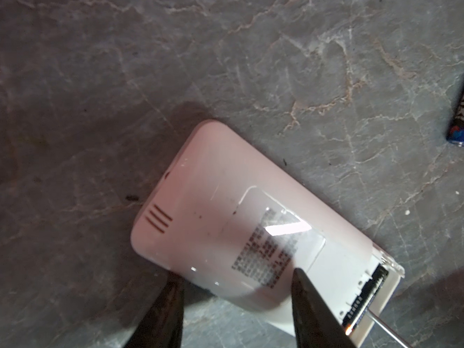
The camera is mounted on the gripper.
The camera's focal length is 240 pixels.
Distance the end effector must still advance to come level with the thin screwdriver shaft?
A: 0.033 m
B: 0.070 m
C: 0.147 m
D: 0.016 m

D

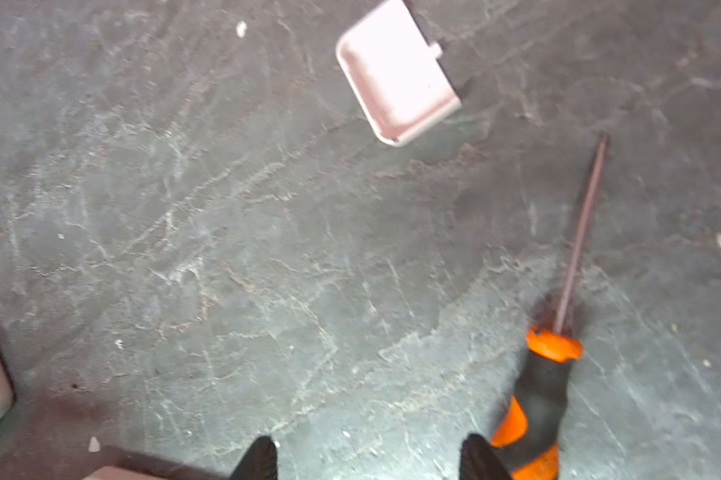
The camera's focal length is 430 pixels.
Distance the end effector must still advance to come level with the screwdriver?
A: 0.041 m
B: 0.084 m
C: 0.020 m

A

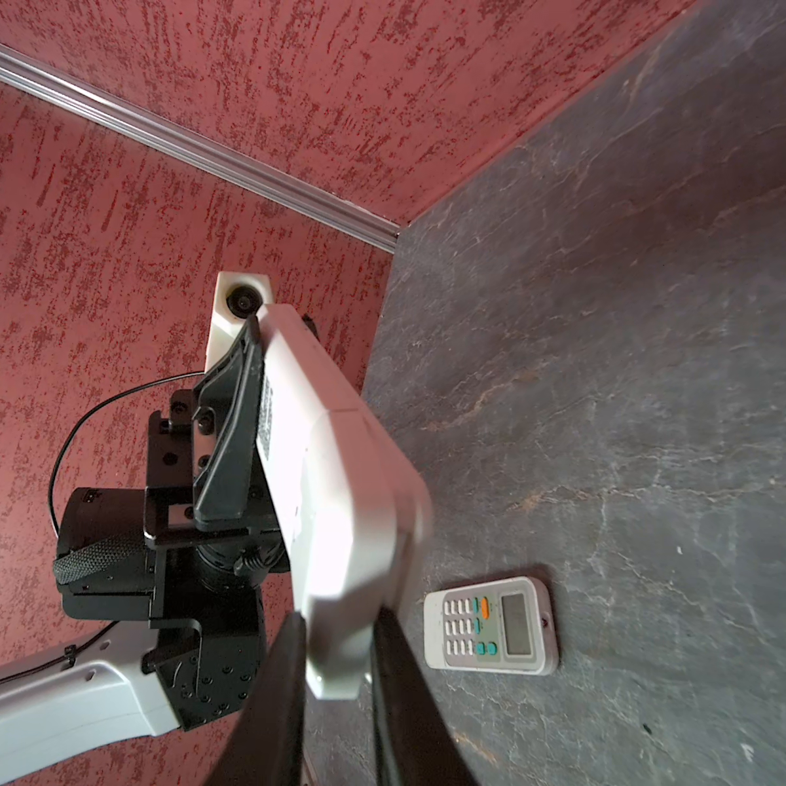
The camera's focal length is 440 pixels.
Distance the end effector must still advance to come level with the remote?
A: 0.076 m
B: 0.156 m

B

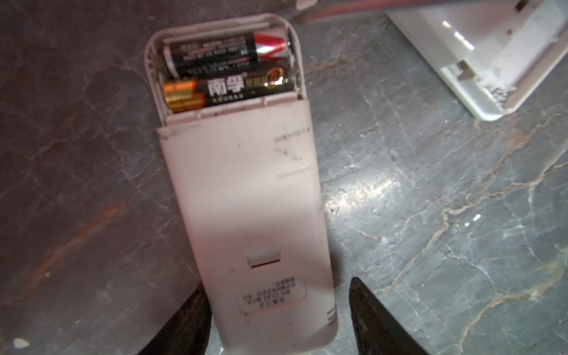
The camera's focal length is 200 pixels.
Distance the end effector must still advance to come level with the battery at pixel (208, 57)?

0.016 m

